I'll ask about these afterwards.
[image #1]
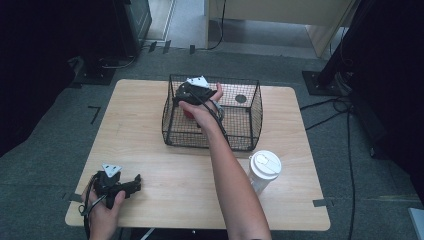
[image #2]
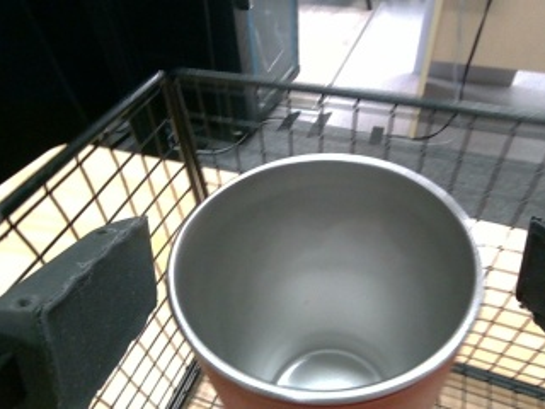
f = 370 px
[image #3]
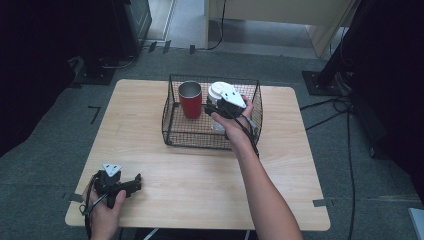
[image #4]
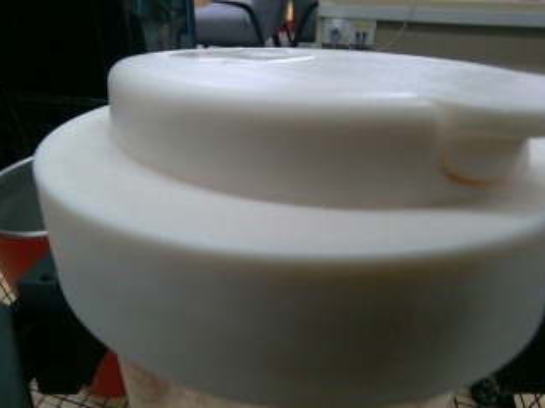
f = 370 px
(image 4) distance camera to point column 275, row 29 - 316.6 centimetres
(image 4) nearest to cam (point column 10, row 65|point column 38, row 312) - point column 38, row 312
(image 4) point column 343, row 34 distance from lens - 126.7 centimetres
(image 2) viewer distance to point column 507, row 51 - 110.9 centimetres
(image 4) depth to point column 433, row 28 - 121.8 centimetres
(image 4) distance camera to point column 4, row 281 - 30.2 centimetres
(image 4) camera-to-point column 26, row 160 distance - 18.7 centimetres
